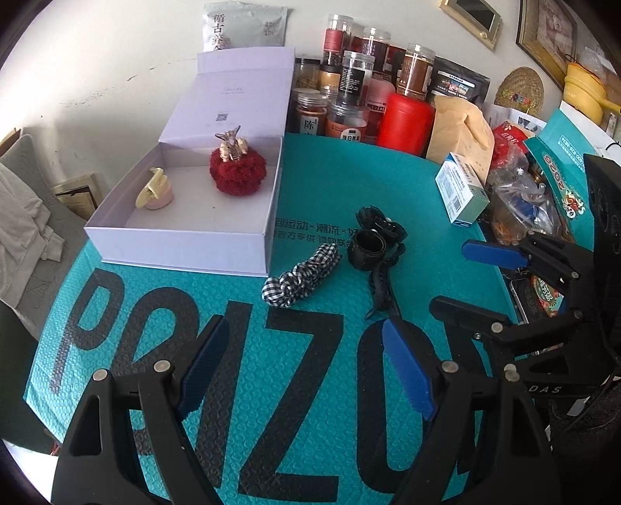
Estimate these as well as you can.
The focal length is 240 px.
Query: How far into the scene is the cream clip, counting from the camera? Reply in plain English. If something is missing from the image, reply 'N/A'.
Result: Seen from the camera, the cream clip lies at a depth of 27.0cm.
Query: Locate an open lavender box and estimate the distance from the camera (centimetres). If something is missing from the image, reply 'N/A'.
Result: [182, 232], 20.4cm
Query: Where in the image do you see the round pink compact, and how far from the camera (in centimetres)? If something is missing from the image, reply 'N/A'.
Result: N/A
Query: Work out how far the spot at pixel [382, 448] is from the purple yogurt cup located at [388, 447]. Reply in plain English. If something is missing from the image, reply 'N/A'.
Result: N/A
